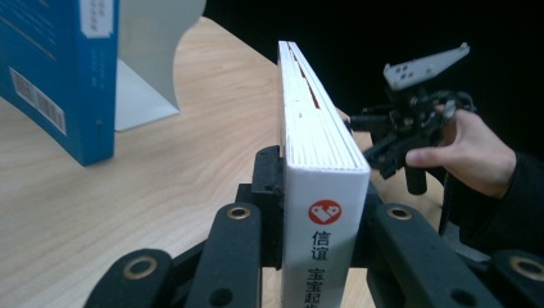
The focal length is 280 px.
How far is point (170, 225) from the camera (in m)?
0.24
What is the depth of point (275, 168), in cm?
9.2
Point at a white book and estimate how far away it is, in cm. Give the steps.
Pixel: (327, 168)
Edge pixels: (285, 174), (370, 173)
Span in pixels = sqrt((370 - 285)**2 + (174 - 173)**2) = 85 px
Actual span ~ 2.0 cm
Distance from the camera = focal length * actual span / span in pixels = 280 * 2.0 / 85 = 6.6 cm
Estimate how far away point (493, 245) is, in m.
0.31
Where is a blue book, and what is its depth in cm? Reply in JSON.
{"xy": [57, 35], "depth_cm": 17.8}
